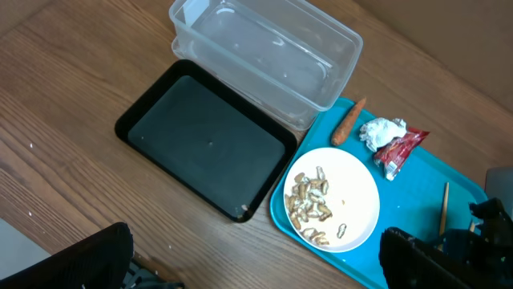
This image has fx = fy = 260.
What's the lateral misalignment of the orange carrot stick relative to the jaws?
6 in to the right.
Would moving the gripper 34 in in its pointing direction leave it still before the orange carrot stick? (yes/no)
No.
